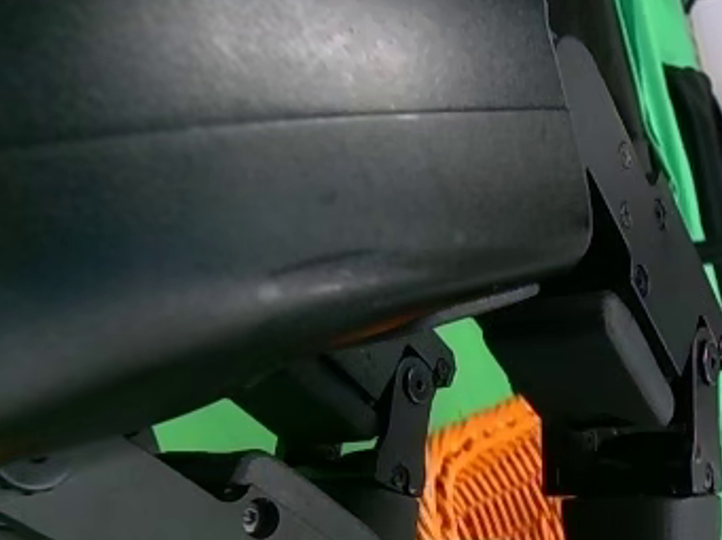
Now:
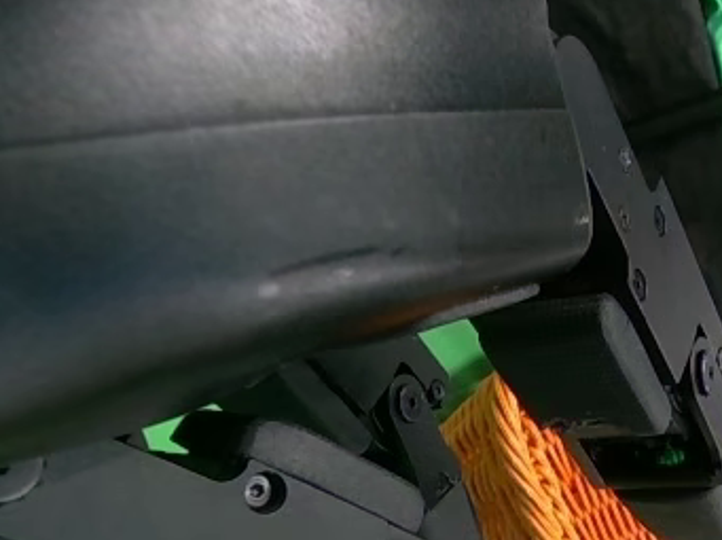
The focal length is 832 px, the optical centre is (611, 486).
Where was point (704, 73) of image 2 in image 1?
hidden
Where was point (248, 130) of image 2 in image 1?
on the gripper
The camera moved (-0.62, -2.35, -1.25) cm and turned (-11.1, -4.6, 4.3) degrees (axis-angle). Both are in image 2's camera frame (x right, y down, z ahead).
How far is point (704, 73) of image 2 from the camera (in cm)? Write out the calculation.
Same point in image 1: hidden, so can't triangulate
Depth ≈ 76.8 cm
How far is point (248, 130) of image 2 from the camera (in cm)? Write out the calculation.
Same point in image 1: it moves with the camera, so can't triangulate
Depth ≈ 6.5 cm
